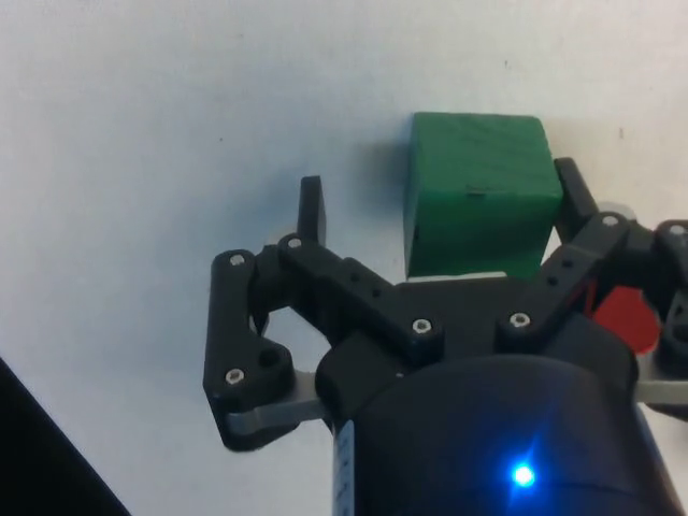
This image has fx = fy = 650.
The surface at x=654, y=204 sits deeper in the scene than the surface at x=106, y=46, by 0.044 m.
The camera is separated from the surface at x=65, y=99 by 0.256 m.
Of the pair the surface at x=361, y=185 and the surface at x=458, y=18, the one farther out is the surface at x=361, y=185.
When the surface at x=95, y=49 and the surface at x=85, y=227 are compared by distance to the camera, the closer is the surface at x=95, y=49.
